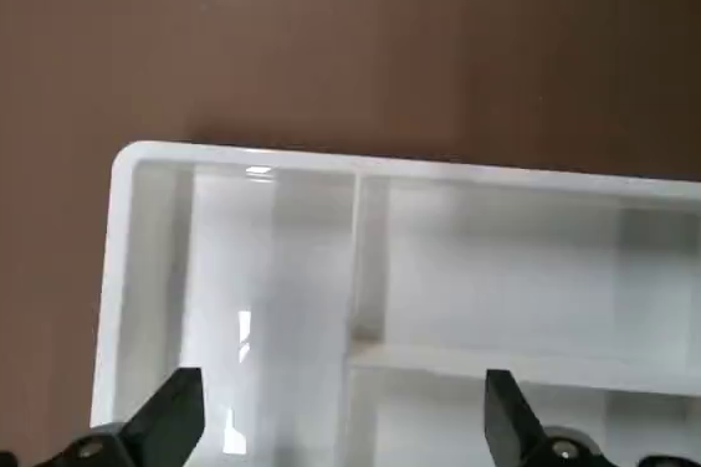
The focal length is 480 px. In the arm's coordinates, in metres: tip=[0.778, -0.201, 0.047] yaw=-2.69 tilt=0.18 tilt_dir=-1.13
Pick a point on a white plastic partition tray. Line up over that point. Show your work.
White plastic partition tray: pixel (343, 294)
Where the gripper would land: (352, 354)
Error right in the image ≈ -0.004 m
Error up in the image ≈ 0.023 m
Image right, in the arm's axes = (cos(yaw), sin(yaw)) = (cos(-2.69), sin(-2.69)) = (-0.900, -0.436)
Image up, in the arm's axes = (-sin(yaw), cos(yaw)) = (0.436, -0.900)
Move = error right × image right + error up × image up = -0.004 × (-0.900, -0.436) + 0.023 × (0.436, -0.900) = (0.014, -0.019) m
New position = tip + move = (0.778, -0.201) + (0.014, -0.019) = (0.792, -0.220) m
Distance to move = √(0.014² + (-0.019)²) = 0.024 m
Lined up before the move (within 0.02 m)? 0.024 ≥ 0.02, so no
